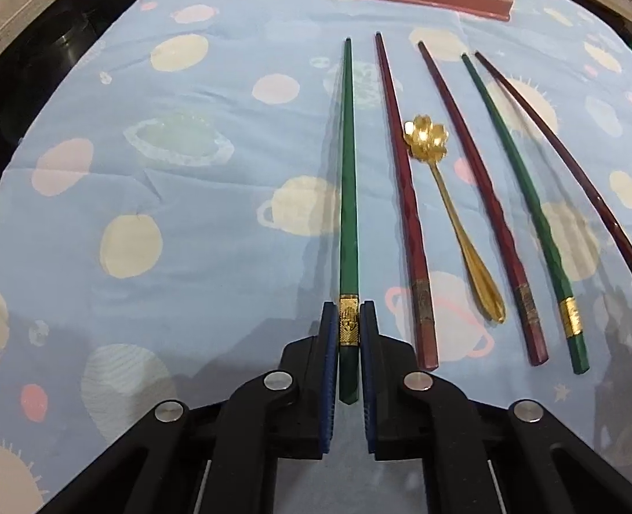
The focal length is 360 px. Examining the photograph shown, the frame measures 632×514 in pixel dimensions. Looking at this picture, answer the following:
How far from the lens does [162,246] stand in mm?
156

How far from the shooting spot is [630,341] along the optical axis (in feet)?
0.462

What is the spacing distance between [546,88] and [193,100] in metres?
0.269

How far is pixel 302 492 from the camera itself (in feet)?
0.386

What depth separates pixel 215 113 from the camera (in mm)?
191

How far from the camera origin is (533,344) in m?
0.140

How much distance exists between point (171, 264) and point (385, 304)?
0.318 feet

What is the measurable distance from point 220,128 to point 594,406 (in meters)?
0.252

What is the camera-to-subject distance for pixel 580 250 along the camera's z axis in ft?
0.540

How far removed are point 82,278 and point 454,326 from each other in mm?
176

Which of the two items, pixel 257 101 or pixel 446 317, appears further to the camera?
pixel 257 101

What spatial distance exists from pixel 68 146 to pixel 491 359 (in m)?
0.264

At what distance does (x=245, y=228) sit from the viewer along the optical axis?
16.3cm

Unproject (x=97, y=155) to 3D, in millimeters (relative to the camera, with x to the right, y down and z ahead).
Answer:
(-131, -55, 176)

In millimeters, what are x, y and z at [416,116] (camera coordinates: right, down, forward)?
(57, -80, 187)

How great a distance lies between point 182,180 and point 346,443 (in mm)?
144

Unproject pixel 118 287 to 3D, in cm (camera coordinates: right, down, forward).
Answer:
(-9.1, 1.6, 14.7)

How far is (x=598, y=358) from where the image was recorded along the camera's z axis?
13.9cm

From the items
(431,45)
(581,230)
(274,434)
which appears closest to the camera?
(274,434)

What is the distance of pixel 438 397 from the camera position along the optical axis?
7.0 cm

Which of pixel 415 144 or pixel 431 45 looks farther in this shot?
pixel 431 45

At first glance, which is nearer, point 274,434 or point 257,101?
point 274,434

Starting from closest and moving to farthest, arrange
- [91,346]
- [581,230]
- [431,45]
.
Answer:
[91,346]
[581,230]
[431,45]
